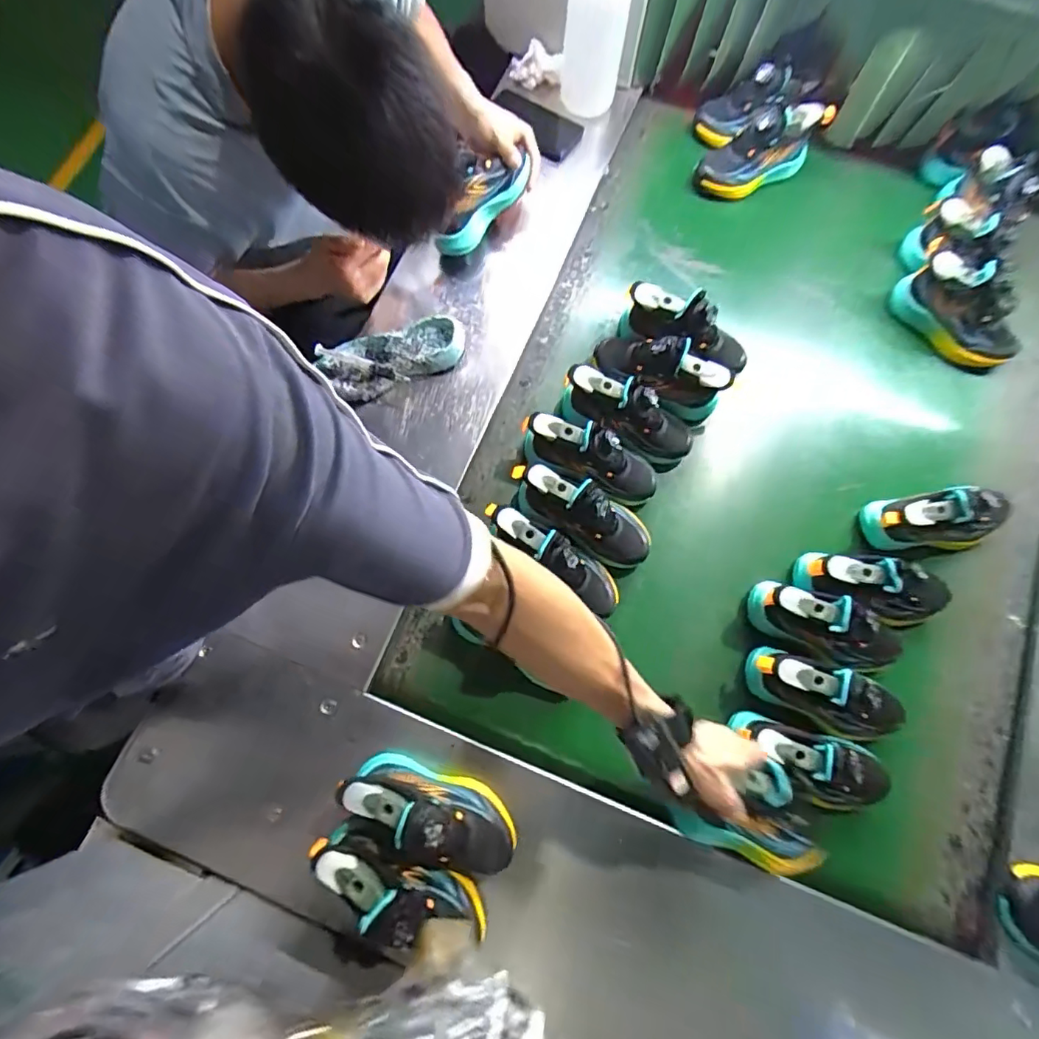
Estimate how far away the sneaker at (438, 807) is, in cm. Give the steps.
Opposite edges: (338, 787), (516, 845)
Physical span across the view ≈ 20.4 cm
Span in pixels = √((516 - 338)² + (845 - 787)²) = 187 px
Focal length ≈ 530 px
Depth = focal length × physical span / span in pixels = 530 × 20.4 / 187 = 57.8 cm
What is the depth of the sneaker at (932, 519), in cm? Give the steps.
Opposite edges: (857, 533), (1010, 505)
Physical span across the view ≈ 20.1 cm
Span in pixels = √((1010 - 857)² + (533 - 505)²) = 156 px
Depth = focal length × physical span / span in pixels = 530 × 20.1 / 156 = 68.3 cm
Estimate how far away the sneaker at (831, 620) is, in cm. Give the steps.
Opposite edges: (743, 599), (901, 649)
Physical span across the view ≈ 20.6 cm
Span in pixels = √((901 - 743)² + (649 - 599)²) = 166 px
Depth = focal length × physical span / span in pixels = 530 × 20.6 / 166 = 65.8 cm
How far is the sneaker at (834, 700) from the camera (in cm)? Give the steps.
Opposite edges: (742, 669), (904, 723)
Physical span across the view ≈ 20.6 cm
Span in pixels = √((904 - 742)² + (723 - 669)²) = 171 px
Depth = focal length × physical span / span in pixels = 530 × 20.6 / 171 = 63.8 cm
